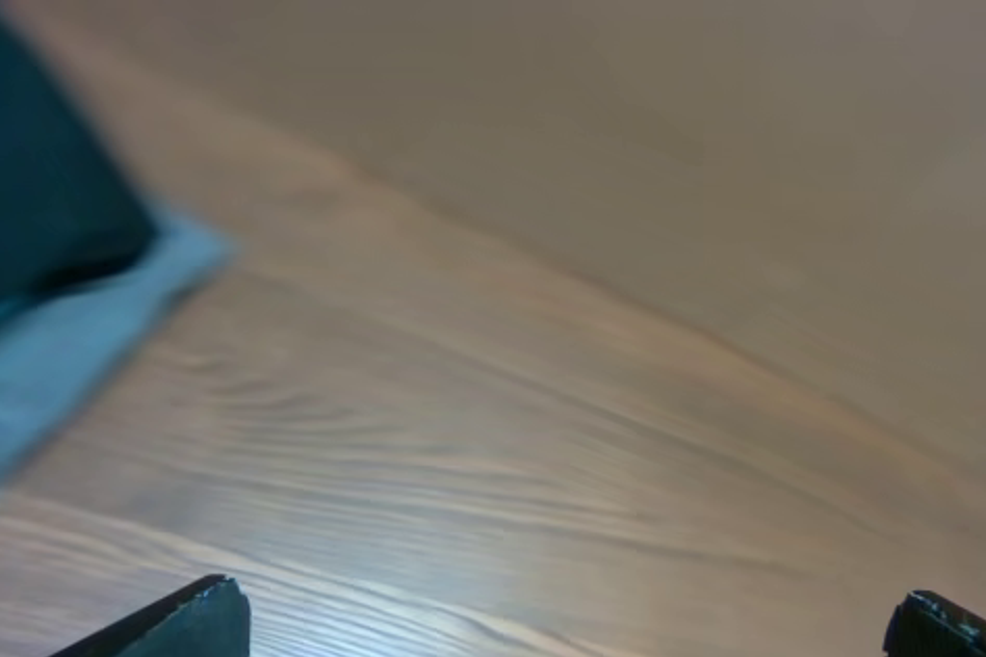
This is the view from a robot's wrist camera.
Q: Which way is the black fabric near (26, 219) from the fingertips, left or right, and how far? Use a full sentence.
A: The TCP must translate sideways to align with the black fabric near (26, 219), by 251 millimeters to the left.
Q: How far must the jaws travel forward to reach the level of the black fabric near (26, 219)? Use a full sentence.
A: To be level with the black fabric near (26, 219), the gripper must still advance 236 millimeters.
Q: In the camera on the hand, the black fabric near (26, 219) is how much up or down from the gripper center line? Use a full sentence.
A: In the end effector frame, the vertical misalignment between the approach axis and the black fabric near (26, 219) is 2 millimeters up.
